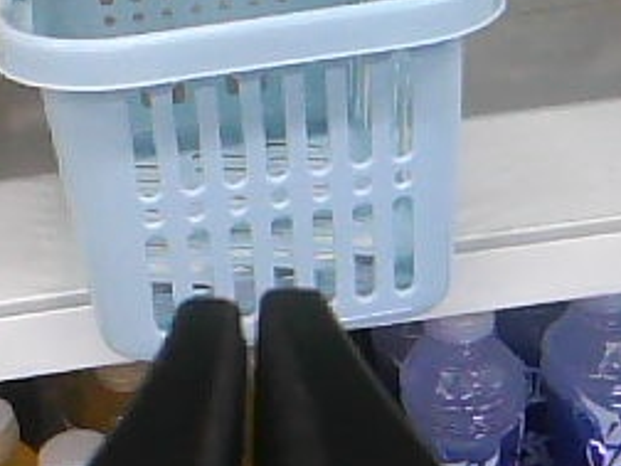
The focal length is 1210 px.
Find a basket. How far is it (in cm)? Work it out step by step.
Position in the image: (250, 126)
Edge pixels: (50, 129), (462, 70)
Apparent size = sqrt((462 - 50)^2 + (129 - 70)^2) = 416 px
Real size: about 15.9 cm
Distance from the camera = focal length * real size / apparent size = 1210 * 15.9 / 416 = 46.2 cm
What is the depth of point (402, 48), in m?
0.442
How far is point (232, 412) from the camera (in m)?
0.092
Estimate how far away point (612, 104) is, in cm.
70.5
